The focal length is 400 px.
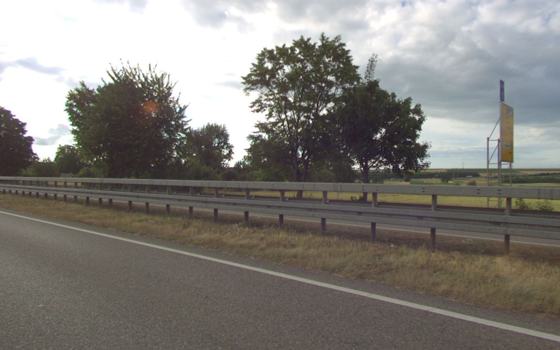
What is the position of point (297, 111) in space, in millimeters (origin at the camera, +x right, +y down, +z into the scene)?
(1016, -3590, 23192)

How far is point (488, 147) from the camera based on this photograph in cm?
1749

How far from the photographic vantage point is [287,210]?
9.75 metres

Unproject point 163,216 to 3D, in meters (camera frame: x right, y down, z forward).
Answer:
(-3.99, 1.37, 13.72)

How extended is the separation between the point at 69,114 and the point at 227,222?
35.6 metres

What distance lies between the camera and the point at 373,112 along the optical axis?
21.6 meters

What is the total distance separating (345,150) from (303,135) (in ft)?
13.4

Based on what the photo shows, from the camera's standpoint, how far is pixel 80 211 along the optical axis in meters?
14.3

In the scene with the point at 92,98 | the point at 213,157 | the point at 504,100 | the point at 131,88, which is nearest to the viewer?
the point at 504,100

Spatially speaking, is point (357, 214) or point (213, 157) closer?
point (357, 214)

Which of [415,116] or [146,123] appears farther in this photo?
[146,123]

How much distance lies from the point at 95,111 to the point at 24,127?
5149 centimetres

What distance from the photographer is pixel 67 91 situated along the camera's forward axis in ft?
136

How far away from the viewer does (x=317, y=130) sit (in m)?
23.8

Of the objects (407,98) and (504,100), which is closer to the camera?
(504,100)

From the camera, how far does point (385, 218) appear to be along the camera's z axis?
797 centimetres

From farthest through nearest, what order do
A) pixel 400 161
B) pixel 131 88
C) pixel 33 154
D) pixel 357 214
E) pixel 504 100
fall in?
pixel 33 154, pixel 131 88, pixel 400 161, pixel 504 100, pixel 357 214

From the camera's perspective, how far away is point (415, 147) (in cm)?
2273

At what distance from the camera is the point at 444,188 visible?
748 cm

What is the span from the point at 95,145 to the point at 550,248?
1635 inches

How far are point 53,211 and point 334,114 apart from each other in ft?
48.4

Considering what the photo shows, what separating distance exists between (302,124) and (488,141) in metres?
13.5

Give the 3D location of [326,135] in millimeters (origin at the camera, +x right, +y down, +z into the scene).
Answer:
(2716, -2271, 23264)
